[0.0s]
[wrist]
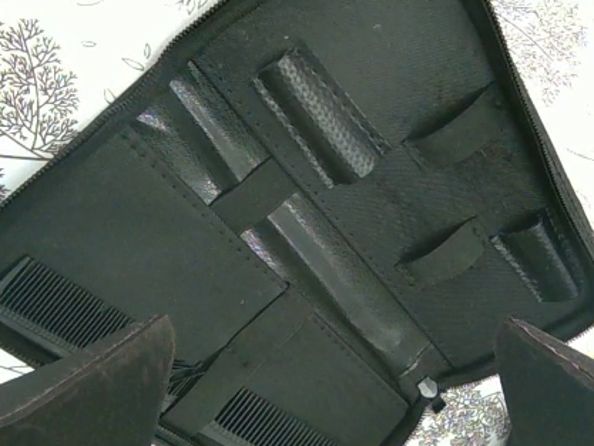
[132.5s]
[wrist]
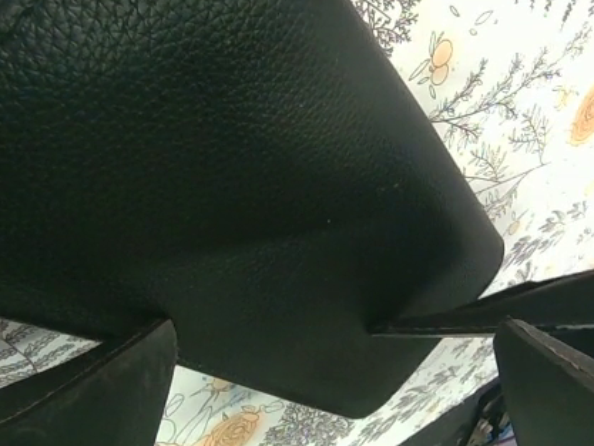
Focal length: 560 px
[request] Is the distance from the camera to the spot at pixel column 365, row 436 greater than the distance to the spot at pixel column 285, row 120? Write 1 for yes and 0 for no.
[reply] 1
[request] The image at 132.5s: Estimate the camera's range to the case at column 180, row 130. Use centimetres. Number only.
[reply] 12.4
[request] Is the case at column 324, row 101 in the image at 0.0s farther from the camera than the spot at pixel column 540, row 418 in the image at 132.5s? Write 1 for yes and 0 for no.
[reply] 1
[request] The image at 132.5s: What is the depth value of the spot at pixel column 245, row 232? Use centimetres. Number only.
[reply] 14.8
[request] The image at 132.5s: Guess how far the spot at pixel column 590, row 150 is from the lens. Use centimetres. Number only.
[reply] 32.3
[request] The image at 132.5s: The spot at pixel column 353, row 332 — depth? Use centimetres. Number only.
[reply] 20.3
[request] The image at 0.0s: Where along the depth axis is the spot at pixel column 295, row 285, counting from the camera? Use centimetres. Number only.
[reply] 24.2
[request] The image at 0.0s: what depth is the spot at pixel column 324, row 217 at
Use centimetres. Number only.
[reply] 23.1
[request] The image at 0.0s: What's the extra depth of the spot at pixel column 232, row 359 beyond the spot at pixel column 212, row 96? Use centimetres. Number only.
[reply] 3.8
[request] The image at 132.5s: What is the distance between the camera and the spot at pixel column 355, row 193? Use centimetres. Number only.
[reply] 16.7
